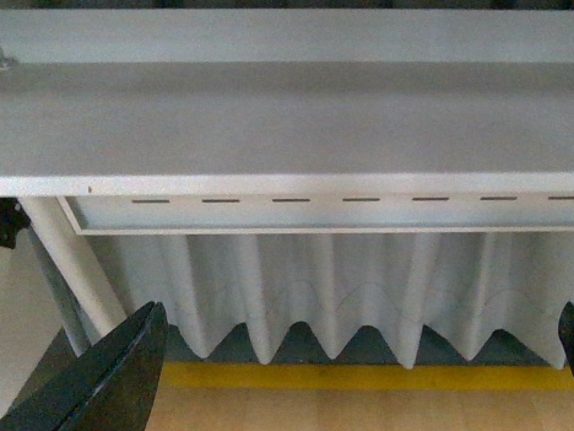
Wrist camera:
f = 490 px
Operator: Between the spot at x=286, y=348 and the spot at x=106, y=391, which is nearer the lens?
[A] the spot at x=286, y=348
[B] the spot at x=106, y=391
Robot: B
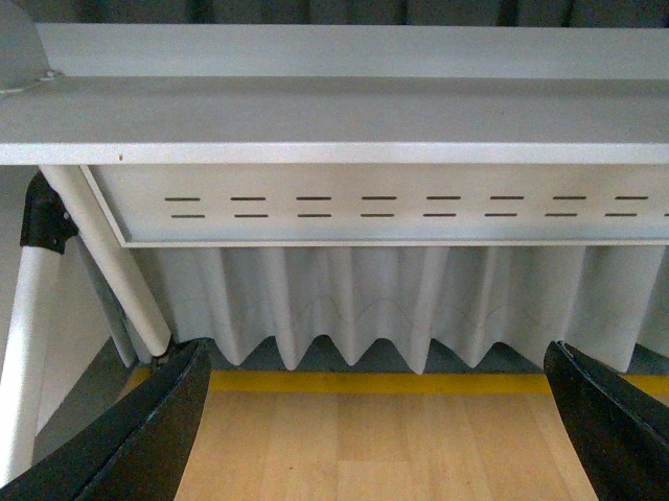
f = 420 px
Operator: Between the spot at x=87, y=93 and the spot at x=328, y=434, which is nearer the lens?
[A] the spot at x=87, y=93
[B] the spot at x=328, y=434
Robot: A
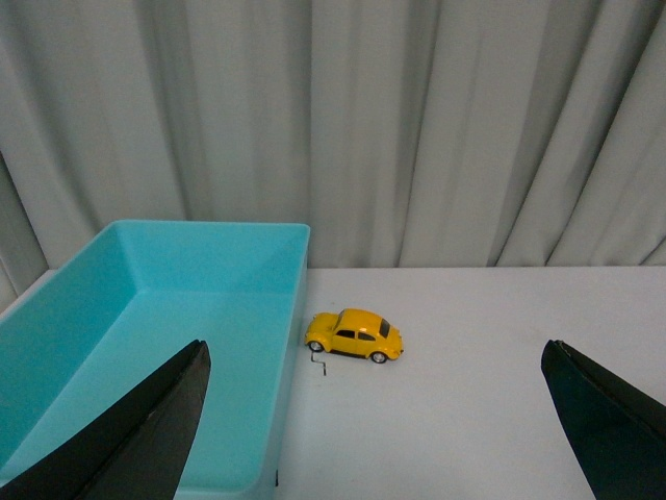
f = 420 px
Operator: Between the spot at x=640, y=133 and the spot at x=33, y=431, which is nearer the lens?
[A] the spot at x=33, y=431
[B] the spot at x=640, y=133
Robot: A
